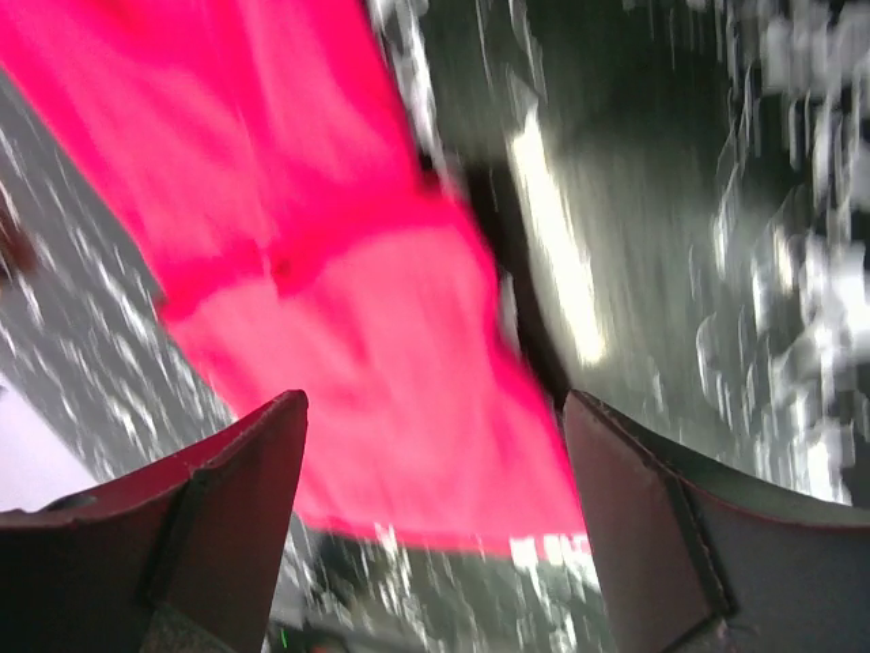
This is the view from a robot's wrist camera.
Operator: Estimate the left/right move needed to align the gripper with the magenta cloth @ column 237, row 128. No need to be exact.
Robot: Left 0.09 m
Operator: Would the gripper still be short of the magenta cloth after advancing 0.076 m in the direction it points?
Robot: Yes
